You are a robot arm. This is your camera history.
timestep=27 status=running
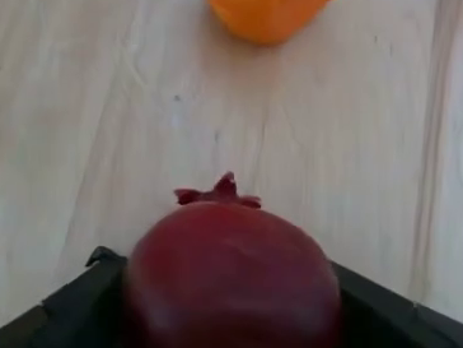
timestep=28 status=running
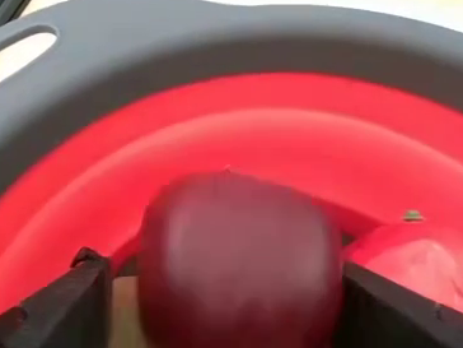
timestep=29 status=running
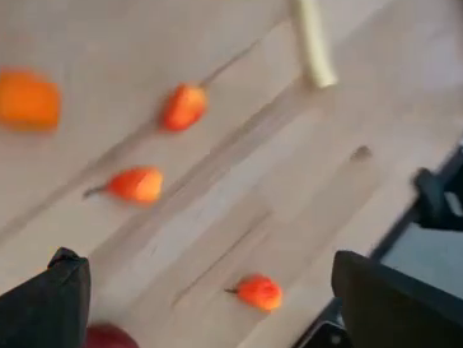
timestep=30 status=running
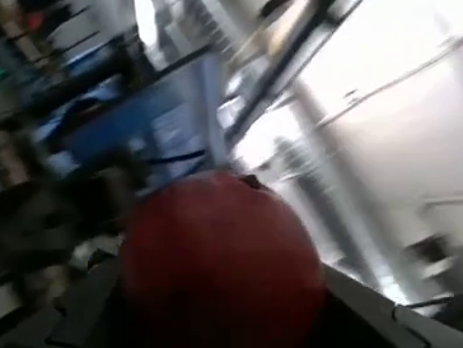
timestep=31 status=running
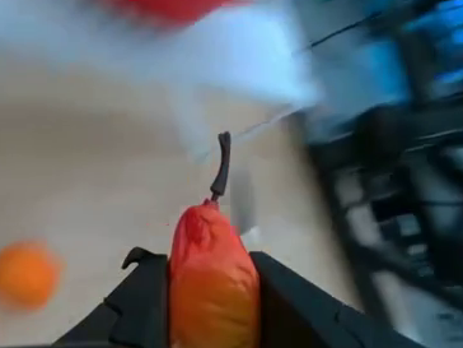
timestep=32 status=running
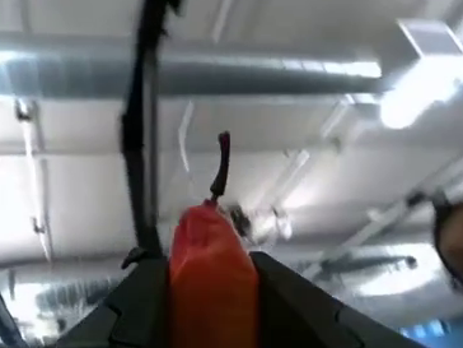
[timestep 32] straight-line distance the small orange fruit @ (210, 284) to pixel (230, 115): 2554 mm.
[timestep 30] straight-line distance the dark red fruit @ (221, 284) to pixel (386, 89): 3234 mm.
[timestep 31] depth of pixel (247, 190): 510 mm.
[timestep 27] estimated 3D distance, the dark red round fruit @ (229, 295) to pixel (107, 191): 54 mm.
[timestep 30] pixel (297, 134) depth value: 3943 mm.
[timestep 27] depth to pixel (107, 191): 111 mm.
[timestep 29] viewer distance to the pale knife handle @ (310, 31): 376 mm.
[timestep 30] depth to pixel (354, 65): 3215 mm.
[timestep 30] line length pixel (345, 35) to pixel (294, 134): 1099 mm.
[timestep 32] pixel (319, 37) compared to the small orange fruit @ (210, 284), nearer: The small orange fruit @ (210, 284).
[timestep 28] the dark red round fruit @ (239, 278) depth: 91 mm.
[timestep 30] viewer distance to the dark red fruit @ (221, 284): 78 mm.
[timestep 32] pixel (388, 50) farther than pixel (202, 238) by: 2182 mm.
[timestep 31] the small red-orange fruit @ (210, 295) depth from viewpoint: 87 mm.
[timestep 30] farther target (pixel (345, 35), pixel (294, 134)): Pixel (294, 134).
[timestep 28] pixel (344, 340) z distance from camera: 92 mm.
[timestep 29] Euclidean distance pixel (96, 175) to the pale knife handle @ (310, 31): 228 mm.
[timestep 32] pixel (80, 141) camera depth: 2626 mm.
